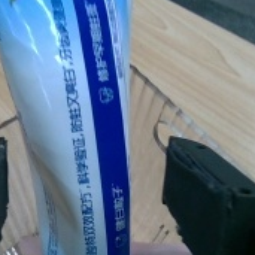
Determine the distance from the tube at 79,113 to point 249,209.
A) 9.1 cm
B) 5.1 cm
B) 5.1 cm
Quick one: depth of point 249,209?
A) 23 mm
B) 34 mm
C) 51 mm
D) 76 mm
D) 76 mm
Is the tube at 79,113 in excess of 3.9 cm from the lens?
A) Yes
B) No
A) Yes
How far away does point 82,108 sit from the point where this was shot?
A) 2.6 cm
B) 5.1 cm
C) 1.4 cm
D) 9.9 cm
D) 9.9 cm
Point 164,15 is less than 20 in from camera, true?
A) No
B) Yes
B) Yes
